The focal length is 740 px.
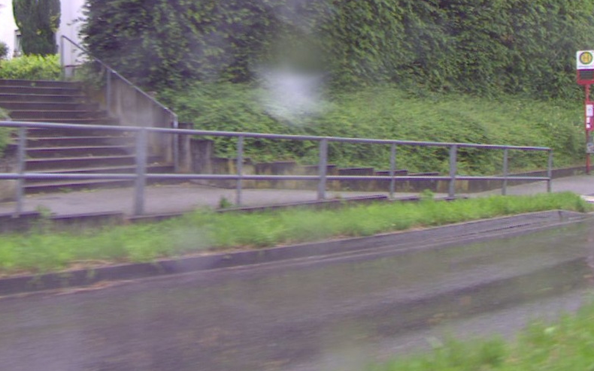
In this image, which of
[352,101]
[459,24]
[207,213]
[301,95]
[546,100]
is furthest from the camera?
[546,100]

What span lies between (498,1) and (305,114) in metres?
11.1

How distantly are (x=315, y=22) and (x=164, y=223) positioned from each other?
9070 millimetres

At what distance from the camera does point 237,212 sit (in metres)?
8.79

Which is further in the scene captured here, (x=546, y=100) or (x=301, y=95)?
(x=546, y=100)

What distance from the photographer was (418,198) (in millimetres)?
11476

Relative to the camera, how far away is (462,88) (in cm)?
2185

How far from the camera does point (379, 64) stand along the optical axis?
18.8m

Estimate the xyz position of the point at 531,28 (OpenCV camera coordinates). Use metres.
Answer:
(7.25, -4.82, 24.49)

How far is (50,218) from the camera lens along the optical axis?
7.46 meters

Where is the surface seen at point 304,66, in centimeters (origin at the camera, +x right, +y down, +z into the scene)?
(16, -252, 1637)

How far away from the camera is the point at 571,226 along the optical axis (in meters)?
14.2

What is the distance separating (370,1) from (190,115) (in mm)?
6875

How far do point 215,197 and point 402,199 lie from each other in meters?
3.10

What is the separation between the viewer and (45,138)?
11689 mm

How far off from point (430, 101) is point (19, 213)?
12.2 meters

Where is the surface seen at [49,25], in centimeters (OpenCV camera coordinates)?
(-1066, -658, 3033)

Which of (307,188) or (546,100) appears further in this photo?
(546,100)

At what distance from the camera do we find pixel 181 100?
13.3 meters

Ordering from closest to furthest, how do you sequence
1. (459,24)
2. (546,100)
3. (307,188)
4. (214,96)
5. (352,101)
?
(307,188)
(214,96)
(352,101)
(459,24)
(546,100)

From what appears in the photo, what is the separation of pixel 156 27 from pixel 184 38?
82 cm

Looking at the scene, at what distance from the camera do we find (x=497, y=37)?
2362 centimetres
